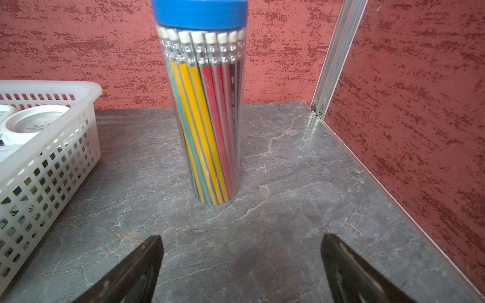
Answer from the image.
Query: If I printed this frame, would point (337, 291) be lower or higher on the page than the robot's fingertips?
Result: lower
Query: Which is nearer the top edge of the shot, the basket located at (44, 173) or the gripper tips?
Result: the basket located at (44, 173)
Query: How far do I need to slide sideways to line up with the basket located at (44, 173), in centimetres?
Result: 20 cm to the left
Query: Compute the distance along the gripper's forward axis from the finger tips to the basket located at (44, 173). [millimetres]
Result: 80 mm
